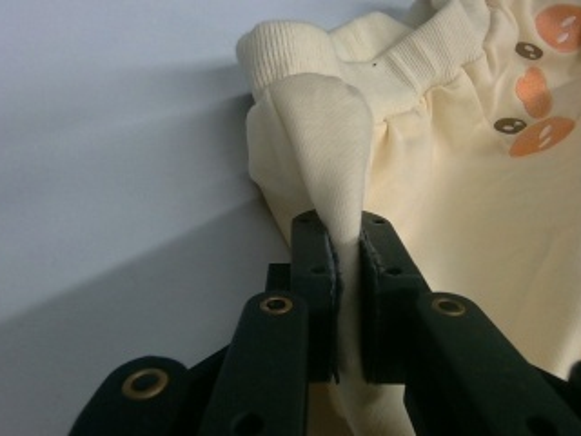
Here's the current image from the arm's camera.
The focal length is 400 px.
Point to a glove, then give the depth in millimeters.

not in this picture

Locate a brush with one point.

not visible

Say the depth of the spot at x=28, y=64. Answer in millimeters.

118

